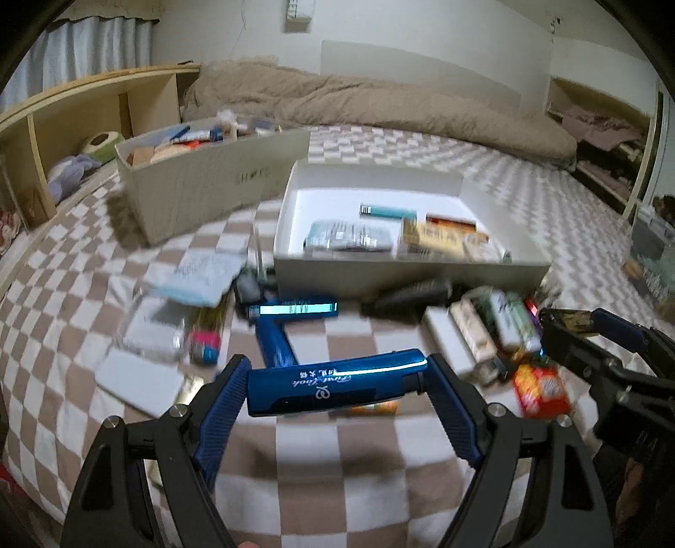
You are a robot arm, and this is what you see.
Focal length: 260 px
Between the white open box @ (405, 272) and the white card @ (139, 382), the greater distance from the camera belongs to the white open box.
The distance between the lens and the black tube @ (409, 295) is 22 cm.
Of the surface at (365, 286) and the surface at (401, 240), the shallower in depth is the surface at (365, 286).
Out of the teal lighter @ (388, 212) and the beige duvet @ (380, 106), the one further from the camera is the beige duvet.
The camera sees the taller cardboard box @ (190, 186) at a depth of 28 cm.
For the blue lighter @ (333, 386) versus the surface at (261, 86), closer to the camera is the blue lighter @ (333, 386).
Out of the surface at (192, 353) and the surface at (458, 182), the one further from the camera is the surface at (458, 182).
